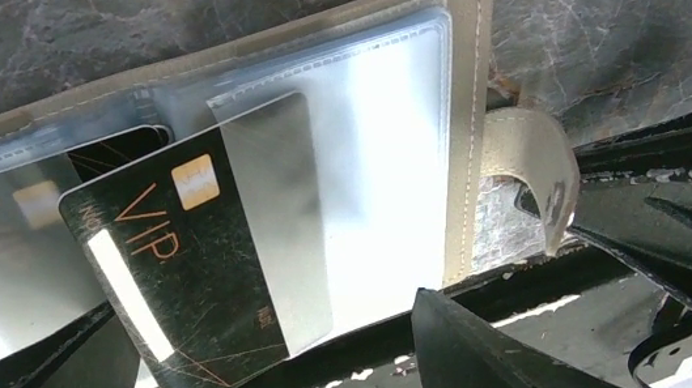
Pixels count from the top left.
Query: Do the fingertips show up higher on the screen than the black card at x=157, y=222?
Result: No.
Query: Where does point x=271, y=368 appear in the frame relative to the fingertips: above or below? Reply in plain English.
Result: In the frame, point x=271, y=368 is below the fingertips.
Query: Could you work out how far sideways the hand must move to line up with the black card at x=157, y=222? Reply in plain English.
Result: The side offset from the fingertips to the black card at x=157, y=222 works out to 24 millimeters left.
